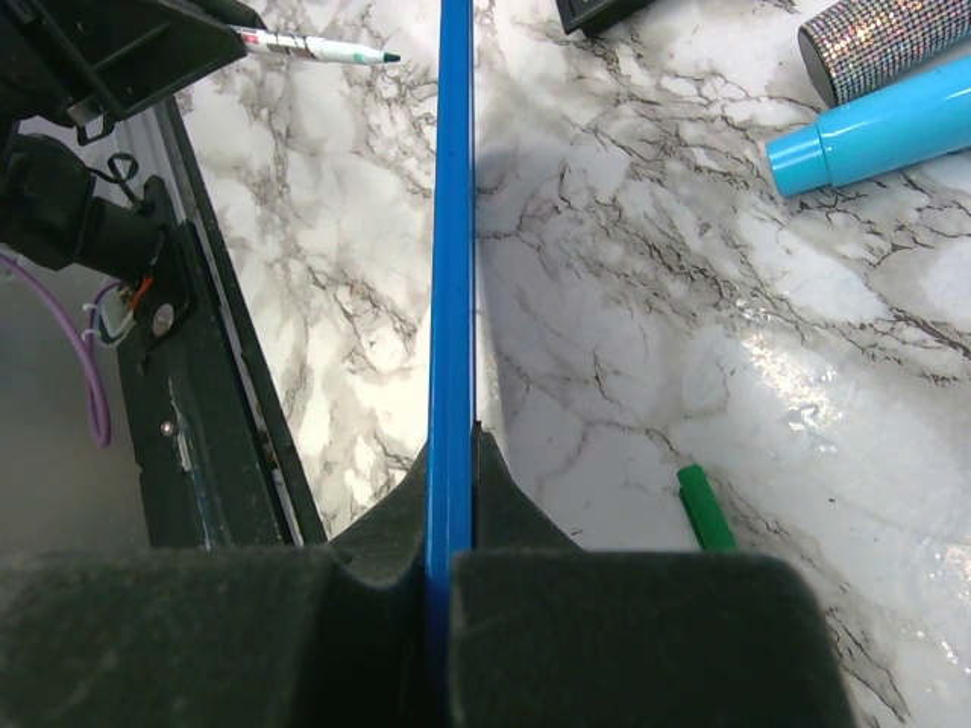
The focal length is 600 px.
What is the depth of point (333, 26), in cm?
50.5
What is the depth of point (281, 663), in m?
0.034
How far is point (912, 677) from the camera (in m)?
0.203
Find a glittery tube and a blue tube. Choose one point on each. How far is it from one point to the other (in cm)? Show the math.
Glittery tube: pixel (857, 44), depth ≈ 23.4 cm
Blue tube: pixel (912, 122), depth ≈ 22.3 cm
Gap across the image ≈ 3.8 cm
Depth gap = 23.4 - 22.3 = 1.1 cm
Total distance = √(gap across the image² + depth gap²) = √(3.8² + 1.1²) = 4.0 cm
